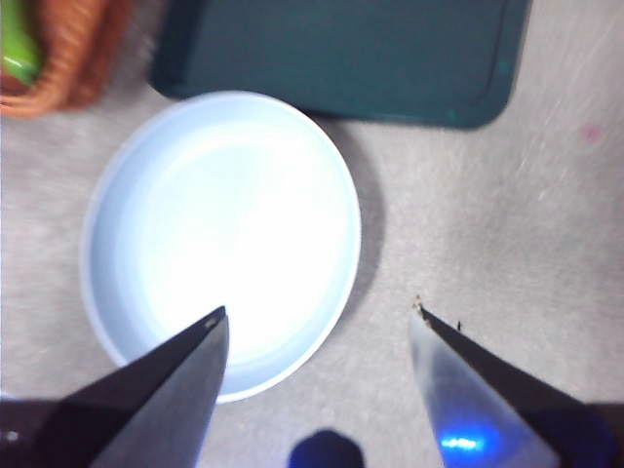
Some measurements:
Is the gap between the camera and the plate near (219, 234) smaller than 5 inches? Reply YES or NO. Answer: NO
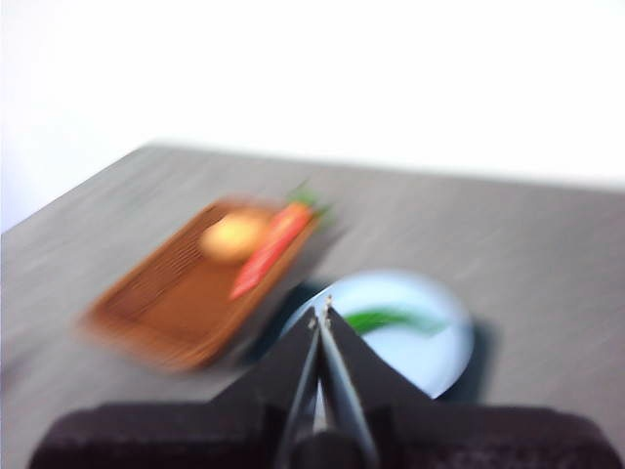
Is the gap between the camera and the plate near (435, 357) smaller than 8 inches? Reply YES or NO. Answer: NO
